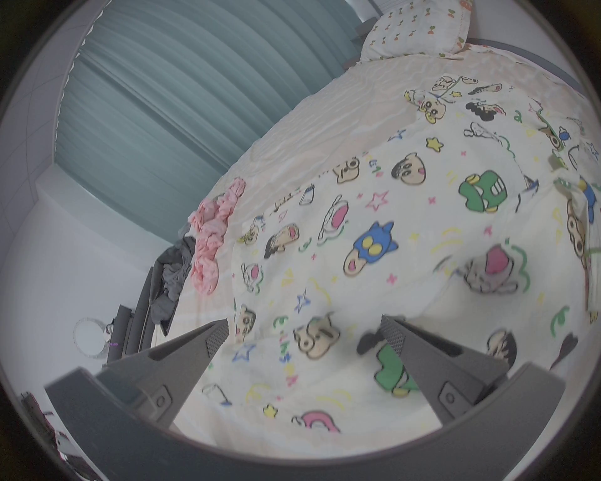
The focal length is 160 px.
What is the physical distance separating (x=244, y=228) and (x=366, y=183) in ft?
0.776

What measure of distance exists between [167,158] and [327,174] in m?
1.783

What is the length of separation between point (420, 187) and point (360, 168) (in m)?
0.083

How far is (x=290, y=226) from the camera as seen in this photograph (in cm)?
22.5

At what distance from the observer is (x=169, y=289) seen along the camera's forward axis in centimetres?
49.9

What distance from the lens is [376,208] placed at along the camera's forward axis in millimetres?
156

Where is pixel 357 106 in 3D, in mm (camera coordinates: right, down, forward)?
(140, -331, 316)

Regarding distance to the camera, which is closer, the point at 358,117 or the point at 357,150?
the point at 357,150

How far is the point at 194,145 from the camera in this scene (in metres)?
1.163

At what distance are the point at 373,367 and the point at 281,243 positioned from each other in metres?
0.175

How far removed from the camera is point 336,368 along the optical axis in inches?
3.97

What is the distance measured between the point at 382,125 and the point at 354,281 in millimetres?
258

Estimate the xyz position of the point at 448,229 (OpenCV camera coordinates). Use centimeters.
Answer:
(11.8, -0.9, 10.1)

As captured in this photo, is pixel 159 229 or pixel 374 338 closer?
pixel 374 338

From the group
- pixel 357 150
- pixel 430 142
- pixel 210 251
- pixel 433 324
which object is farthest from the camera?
pixel 210 251

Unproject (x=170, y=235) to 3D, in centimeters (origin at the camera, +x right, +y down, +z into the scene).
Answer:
(-185.2, -8.4, 193.6)

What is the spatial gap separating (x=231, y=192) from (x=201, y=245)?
0.222 m

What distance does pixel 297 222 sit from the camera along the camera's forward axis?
22.3 centimetres

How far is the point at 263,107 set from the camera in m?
1.037

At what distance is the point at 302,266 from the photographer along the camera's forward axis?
18.8 cm

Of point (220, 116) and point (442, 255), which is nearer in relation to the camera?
point (442, 255)

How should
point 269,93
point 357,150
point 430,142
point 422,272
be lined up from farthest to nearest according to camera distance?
point 269,93 → point 357,150 → point 430,142 → point 422,272

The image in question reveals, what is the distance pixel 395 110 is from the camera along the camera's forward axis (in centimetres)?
21.3
